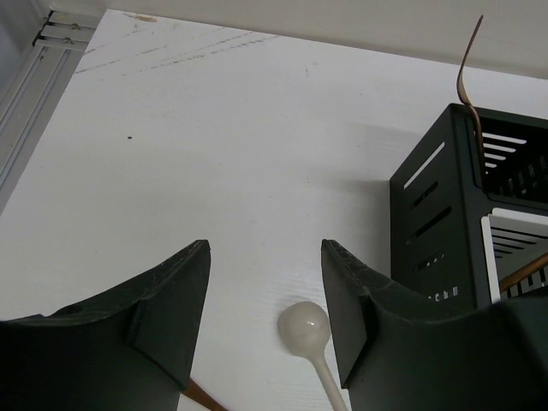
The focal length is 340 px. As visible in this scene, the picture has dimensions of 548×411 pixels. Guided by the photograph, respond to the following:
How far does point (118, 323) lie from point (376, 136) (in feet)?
1.328

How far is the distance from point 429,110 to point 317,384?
36.9cm

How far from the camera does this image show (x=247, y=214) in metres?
0.357

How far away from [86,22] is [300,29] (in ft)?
1.004

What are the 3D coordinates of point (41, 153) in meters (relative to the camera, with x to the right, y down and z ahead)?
(-0.257, -0.062, 0.362)

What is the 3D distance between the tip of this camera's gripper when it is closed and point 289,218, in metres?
0.211

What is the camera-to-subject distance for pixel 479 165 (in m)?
0.257

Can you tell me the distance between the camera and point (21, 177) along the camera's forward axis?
13.71 inches

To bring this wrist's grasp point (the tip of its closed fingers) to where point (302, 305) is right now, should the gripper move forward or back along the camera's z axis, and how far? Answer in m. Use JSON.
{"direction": "forward", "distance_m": 0.156}

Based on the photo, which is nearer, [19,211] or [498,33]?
[19,211]

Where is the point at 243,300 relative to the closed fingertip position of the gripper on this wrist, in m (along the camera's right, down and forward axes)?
(-0.025, 0.069, 0.169)

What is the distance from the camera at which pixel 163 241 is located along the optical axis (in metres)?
0.335

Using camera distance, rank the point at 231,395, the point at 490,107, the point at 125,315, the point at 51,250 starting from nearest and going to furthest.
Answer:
the point at 125,315 → the point at 231,395 → the point at 51,250 → the point at 490,107

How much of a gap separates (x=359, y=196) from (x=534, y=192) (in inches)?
6.31

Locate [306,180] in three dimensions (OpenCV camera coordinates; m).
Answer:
(0.034, -0.034, 0.382)

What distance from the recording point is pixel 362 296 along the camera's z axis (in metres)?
0.081

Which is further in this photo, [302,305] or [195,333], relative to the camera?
[302,305]

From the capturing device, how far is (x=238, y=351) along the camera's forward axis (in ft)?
0.979

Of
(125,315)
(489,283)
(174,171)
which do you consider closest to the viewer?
(125,315)

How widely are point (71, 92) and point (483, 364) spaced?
18.93 inches

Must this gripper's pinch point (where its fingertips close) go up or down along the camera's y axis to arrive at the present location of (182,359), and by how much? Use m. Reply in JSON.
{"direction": "down", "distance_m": 0.032}

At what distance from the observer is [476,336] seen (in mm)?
38

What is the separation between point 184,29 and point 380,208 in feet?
1.193

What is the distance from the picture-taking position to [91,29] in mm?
470

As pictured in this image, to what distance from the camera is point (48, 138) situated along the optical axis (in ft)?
1.218

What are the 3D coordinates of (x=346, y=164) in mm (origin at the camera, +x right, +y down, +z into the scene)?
(83, -54, 397)

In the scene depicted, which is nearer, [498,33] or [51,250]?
[51,250]
